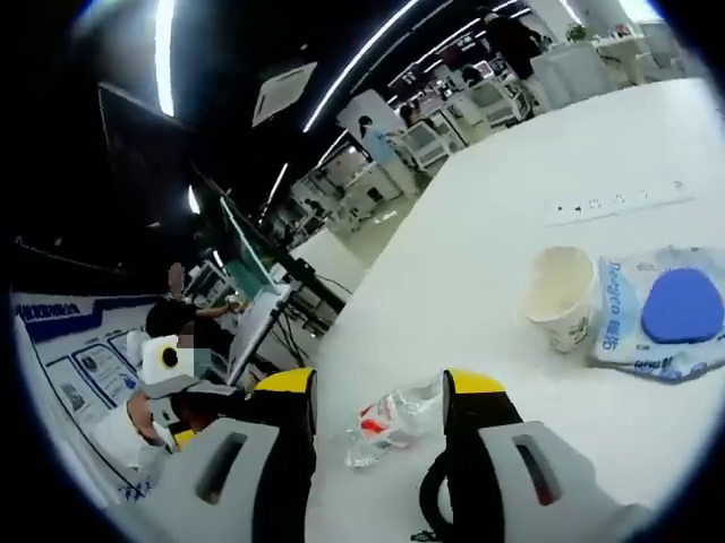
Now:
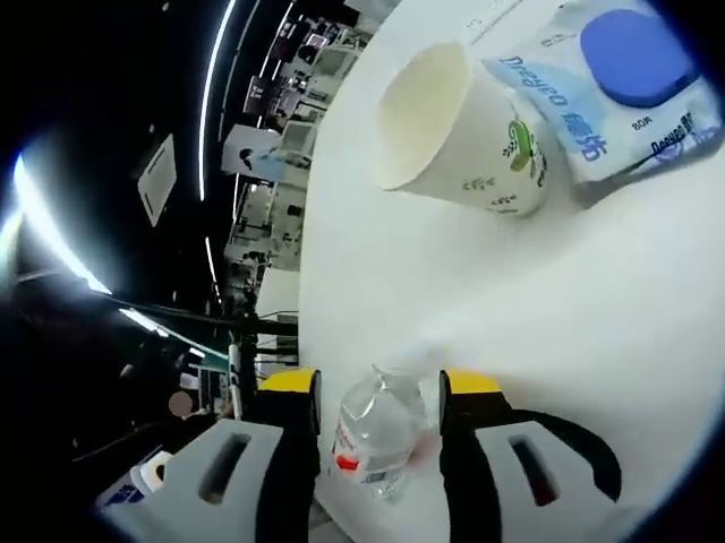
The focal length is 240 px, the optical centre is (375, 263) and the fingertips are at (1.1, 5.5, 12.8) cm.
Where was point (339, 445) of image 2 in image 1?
[375, 412]
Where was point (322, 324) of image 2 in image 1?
[366, 318]
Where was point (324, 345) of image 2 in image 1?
[358, 338]
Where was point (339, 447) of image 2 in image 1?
[374, 413]
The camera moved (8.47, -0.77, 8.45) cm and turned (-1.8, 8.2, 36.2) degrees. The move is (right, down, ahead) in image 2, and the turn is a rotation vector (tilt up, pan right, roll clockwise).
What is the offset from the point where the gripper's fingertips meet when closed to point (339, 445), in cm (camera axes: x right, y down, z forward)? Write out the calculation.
In image 1: (375, 412)
Lens distortion: too large to triangulate
Depth ≈ 13.6 cm
Right of the camera ≈ -2.6 cm
Down from the camera ≈ 13.3 cm
From the fingertips = (right, down, depth) - fingertips = (-2.6, 13.3, 13.6) - (1.1, 5.5, 12.8) = (-3.7, 7.8, 0.8) cm
Between the fingers? no
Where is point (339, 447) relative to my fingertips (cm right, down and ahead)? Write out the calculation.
In image 1: (374, 413)
Lens distortion: too large to triangulate
Depth ≈ 13.5 cm
Right of the camera ≈ -2.6 cm
Down from the camera ≈ 13.4 cm
From the fingertips = (right, down, depth) - fingertips = (-2.6, 13.4, 13.5) - (1.1, 5.5, 12.8) = (-3.7, 7.9, 0.7) cm
Between the fingers? no
